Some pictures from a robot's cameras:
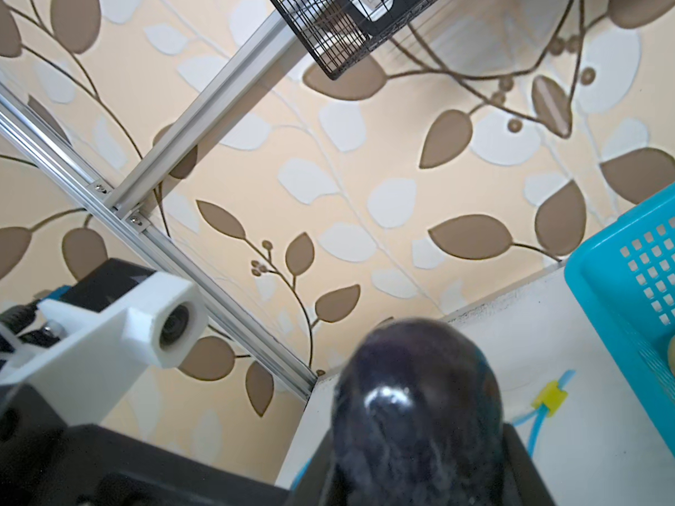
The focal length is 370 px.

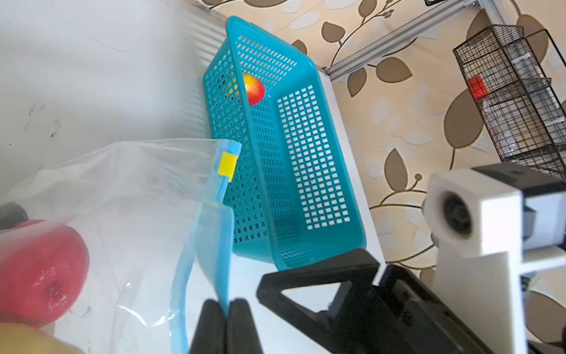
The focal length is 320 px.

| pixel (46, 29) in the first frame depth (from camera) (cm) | 55.4 |
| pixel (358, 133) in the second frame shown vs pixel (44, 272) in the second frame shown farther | pixel (358, 133) in the second frame shown |
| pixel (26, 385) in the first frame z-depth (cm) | 12.8 |
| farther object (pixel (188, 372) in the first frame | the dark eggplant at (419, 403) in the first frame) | pixel (188, 372) in the first frame |
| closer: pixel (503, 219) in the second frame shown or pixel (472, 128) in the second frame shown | pixel (503, 219) in the second frame shown |
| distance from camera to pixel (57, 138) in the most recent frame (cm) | 29.6 |
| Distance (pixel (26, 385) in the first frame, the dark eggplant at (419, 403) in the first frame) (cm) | 11.5 |
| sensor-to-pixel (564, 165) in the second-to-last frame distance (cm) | 40.7 |
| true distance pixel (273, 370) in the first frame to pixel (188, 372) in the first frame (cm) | 14.9 |
